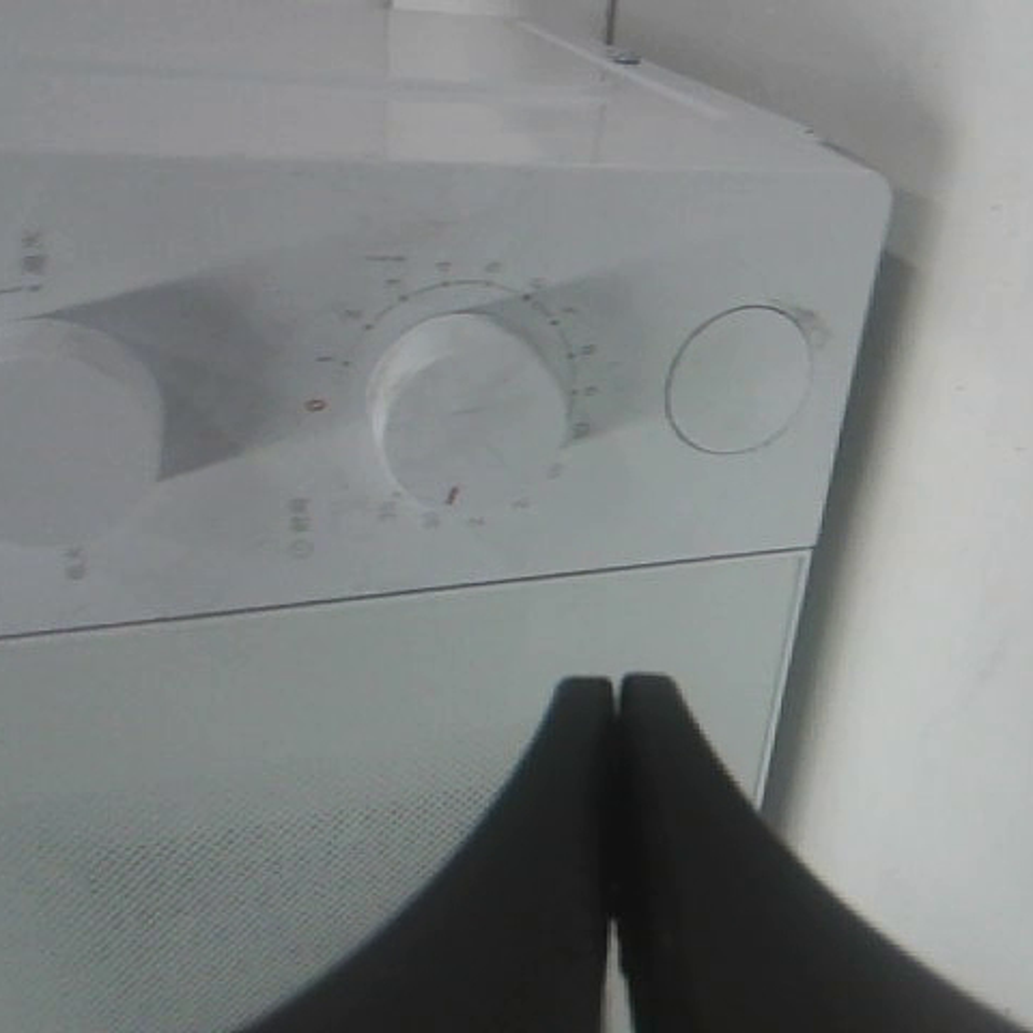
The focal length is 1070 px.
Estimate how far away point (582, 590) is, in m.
0.25
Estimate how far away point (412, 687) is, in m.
0.25
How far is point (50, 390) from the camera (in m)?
0.18
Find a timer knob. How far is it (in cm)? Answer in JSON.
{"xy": [474, 412], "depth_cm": 20.2}
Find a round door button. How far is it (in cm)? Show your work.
Pixel: (737, 381)
Opposite edges: (738, 308), (738, 453)
Size in the image = 453 - 308 = 145 px
True size: about 3.4 cm
Depth = focal length * true size / size in the image = 1070 * 3.4 / 145 = 25.1 cm
